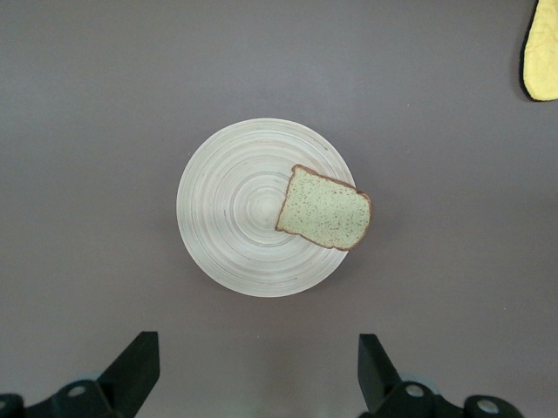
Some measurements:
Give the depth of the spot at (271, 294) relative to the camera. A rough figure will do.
23 in
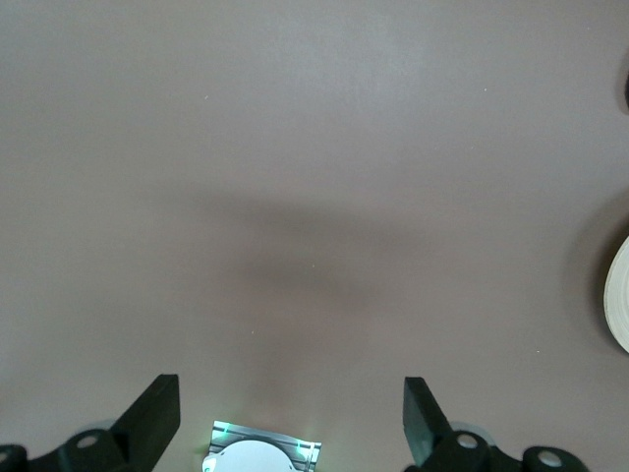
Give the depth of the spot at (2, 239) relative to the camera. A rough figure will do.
23 in
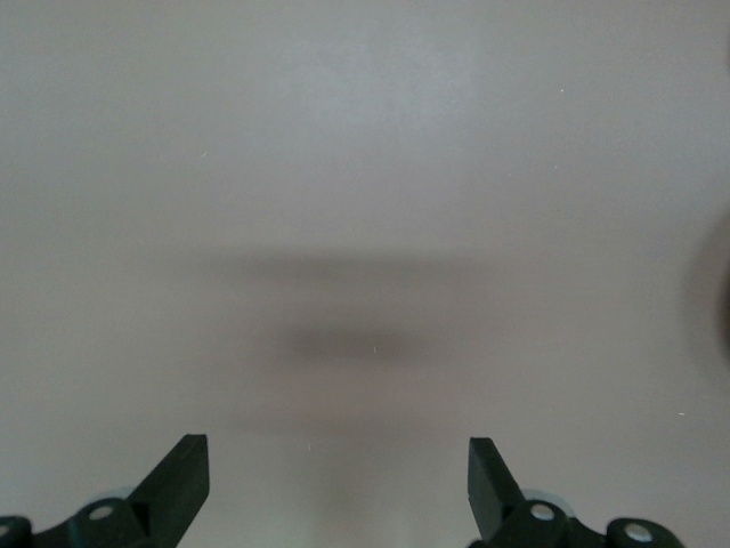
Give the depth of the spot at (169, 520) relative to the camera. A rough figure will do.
5 in
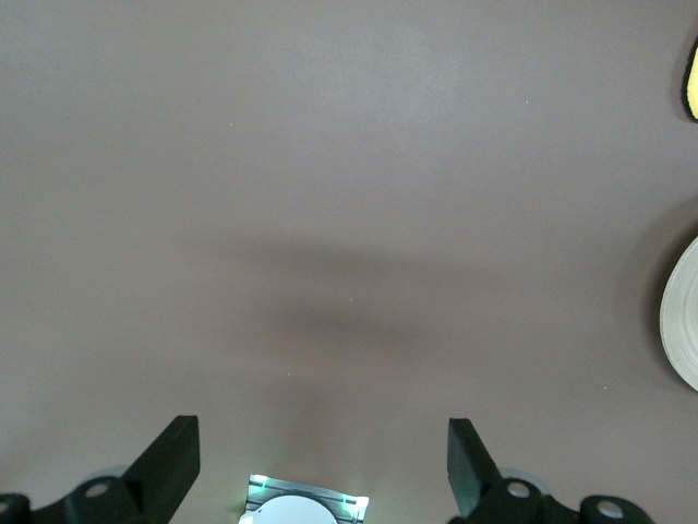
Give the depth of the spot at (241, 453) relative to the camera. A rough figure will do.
27 in
